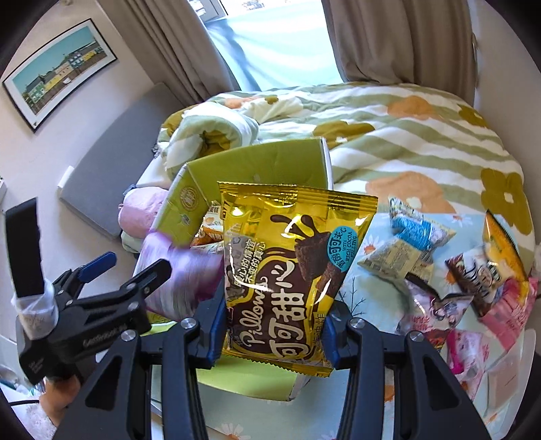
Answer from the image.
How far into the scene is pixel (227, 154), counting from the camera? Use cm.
30.9 centimeters
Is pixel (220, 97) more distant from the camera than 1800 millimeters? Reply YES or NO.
NO
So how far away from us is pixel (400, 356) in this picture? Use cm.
6.0 centimeters
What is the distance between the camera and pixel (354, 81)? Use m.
0.849 meters
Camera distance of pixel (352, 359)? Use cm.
6.4 centimeters
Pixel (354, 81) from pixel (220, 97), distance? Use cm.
74.2 centimeters
